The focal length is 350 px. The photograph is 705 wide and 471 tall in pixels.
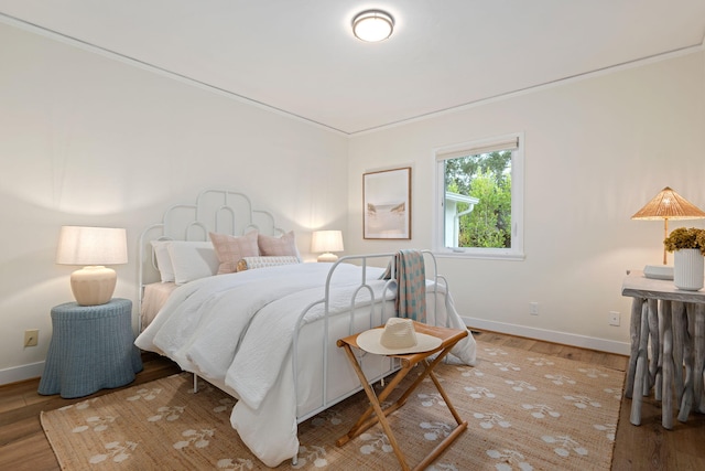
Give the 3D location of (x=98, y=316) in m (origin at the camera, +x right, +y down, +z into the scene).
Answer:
(-1.64, 0.52, 2.27)

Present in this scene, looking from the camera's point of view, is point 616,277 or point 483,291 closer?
point 616,277

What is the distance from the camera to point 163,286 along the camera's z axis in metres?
2.76

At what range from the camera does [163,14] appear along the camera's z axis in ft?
7.57

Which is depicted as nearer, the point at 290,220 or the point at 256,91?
the point at 256,91

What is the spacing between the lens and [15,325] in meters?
2.39

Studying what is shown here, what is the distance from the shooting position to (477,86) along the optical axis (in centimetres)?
336

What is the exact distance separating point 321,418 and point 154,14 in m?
2.74

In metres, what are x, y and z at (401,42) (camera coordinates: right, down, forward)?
(0.36, -1.43, 2.60)

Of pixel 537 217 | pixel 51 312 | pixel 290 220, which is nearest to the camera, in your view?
pixel 51 312

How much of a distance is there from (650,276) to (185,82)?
157 inches

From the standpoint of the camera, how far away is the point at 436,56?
9.21 ft

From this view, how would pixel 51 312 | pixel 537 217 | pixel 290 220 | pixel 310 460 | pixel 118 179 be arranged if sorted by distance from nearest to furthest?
1. pixel 310 460
2. pixel 51 312
3. pixel 118 179
4. pixel 537 217
5. pixel 290 220

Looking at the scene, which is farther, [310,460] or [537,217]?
[537,217]

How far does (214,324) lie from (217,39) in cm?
208

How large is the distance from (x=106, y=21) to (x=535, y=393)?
379 centimetres

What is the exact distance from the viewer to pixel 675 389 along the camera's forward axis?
2.01 metres

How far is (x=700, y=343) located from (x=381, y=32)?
2596 millimetres

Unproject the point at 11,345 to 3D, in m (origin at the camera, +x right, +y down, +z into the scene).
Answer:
(-2.31, 0.75, 2.38)

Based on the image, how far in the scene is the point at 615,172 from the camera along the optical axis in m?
2.98

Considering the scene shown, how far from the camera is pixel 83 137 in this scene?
2.65 m

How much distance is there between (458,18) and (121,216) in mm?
2925

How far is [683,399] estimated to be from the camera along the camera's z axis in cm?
190
